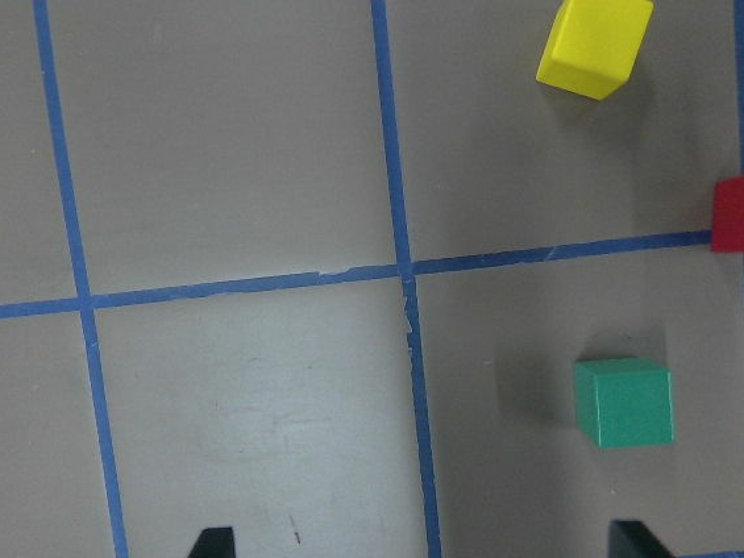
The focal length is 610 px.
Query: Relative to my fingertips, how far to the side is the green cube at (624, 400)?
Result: 15.1 cm to the right.
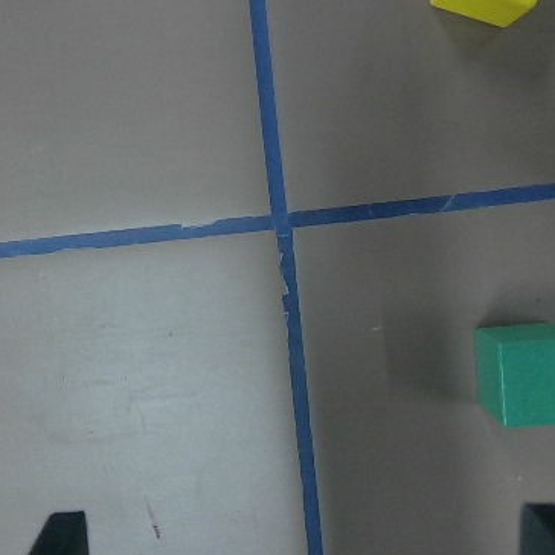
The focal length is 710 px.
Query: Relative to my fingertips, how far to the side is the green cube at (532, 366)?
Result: 14.9 cm to the right.
